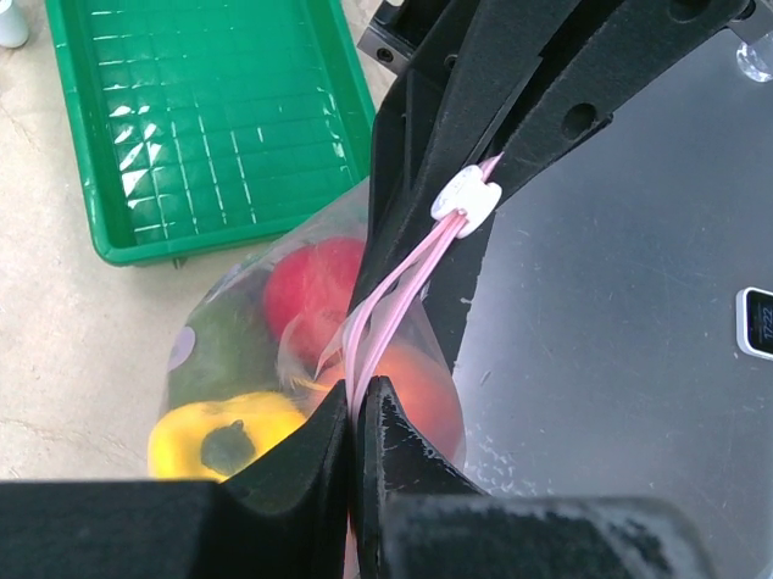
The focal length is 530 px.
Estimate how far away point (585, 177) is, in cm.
58.1
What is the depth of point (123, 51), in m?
0.486
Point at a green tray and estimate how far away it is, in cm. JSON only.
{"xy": [218, 100], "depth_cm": 49.8}
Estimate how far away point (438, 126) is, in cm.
13.4
